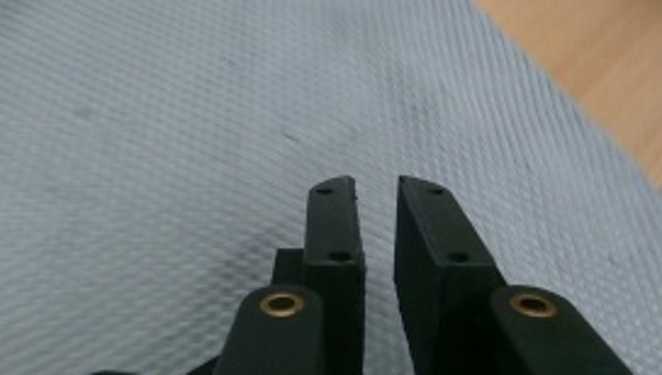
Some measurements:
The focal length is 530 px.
Depth of the spot at (x=578, y=222) from the viewer?
1: 7.7 centimeters
2: 16.7 centimeters

2

Judging from the image, how far is the spot at (x=529, y=171) from the cloth at (x=110, y=120)?
1: 8.3 centimeters
2: 5.0 centimeters
3: 13.5 centimeters
4: 3.1 centimeters

3

please estimate depth for the spot at (x=487, y=269)
1: 2.3 centimeters
2: 14.0 centimeters
3: 4.2 centimeters
4: 7.7 centimeters

4

When you look at this picture and think about how far things are from the camera, which would you say is nearer, the cloth at (x=110, y=120) or the spot at (x=354, y=6)?
1: the spot at (x=354, y=6)
2: the cloth at (x=110, y=120)

2

Camera-to-spot at (x=40, y=15) range?
1: 36.9 centimeters
2: 18.0 centimeters

2

